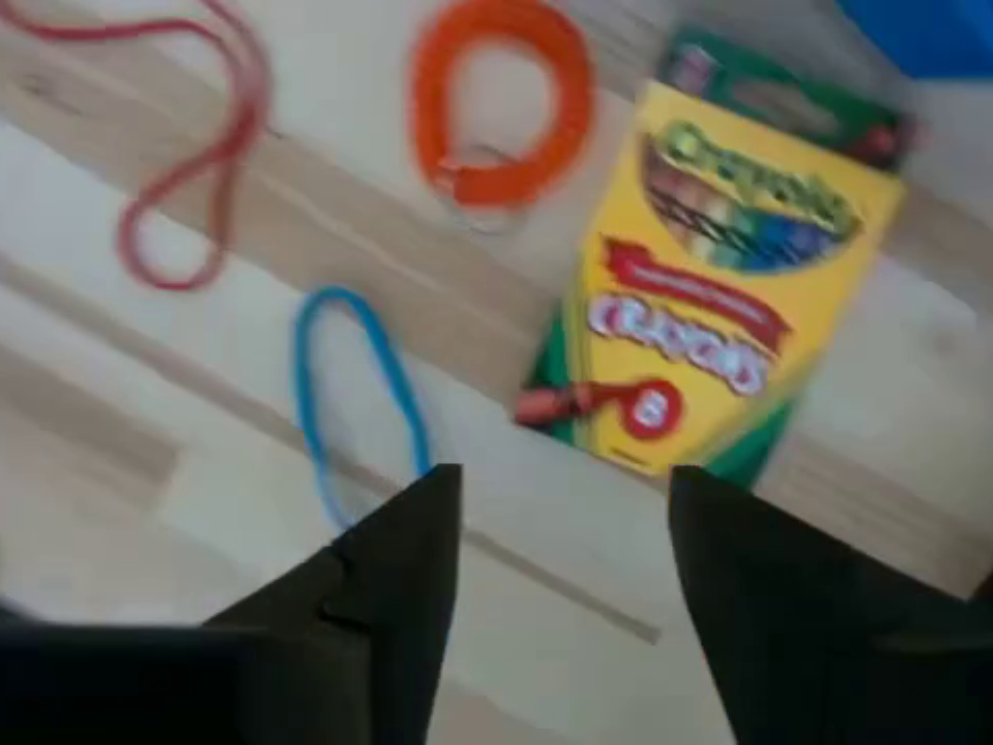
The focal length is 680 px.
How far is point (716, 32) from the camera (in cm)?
17.5
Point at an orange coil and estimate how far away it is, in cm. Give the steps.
Pixel: (505, 185)
Endpoints: (412, 103), (592, 103)
Size in pixels = 592 - 412 = 180 px
Real size: about 4.8 cm
Distance from the camera = focal length * real size / size in pixels = 680 * 4.8 / 180 = 18.1 cm
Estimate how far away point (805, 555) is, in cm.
7.2
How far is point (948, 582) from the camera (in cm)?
20.2
